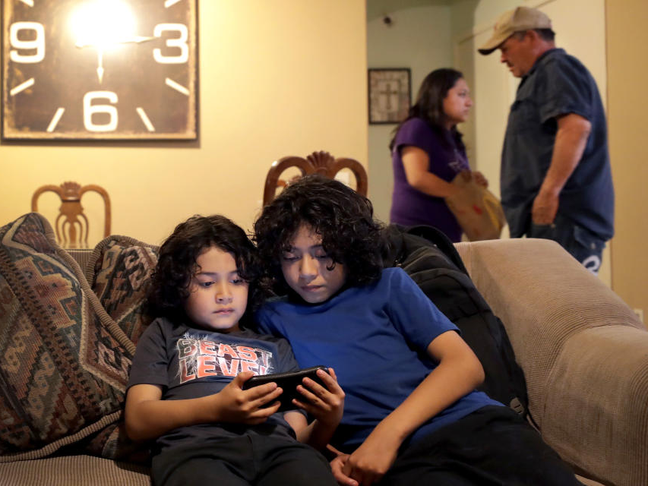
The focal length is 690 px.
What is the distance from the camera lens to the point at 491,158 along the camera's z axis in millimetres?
5297

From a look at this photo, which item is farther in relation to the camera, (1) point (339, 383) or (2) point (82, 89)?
(2) point (82, 89)

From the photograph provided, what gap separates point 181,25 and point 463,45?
8.71 ft

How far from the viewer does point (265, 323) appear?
4.68 ft

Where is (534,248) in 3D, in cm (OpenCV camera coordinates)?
(54, 1, 178)

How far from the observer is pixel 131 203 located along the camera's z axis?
392 centimetres

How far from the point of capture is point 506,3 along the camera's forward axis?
5.05 meters

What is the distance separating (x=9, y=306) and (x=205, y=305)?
0.41 meters

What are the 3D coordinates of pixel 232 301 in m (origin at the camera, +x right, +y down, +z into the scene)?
(-0.18, 0.11, 1.35)

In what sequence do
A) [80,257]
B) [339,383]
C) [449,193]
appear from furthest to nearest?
1. [449,193]
2. [80,257]
3. [339,383]

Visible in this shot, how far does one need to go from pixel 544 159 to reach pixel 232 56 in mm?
1874

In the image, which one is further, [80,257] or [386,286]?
[80,257]

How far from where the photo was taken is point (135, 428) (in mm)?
1228

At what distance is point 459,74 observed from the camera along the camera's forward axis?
3.08 m

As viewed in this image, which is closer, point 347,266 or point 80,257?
point 347,266

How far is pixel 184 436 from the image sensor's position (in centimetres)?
119

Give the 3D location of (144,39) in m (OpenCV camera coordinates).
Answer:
(-1.02, -1.16, 3.91)

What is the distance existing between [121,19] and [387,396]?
3.30 meters

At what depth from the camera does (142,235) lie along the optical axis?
394 cm

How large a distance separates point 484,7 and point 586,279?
13.8ft

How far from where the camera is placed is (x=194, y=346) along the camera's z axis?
1319 millimetres

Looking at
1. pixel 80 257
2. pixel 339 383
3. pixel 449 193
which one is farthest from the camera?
pixel 449 193

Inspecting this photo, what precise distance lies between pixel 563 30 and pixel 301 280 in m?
3.87
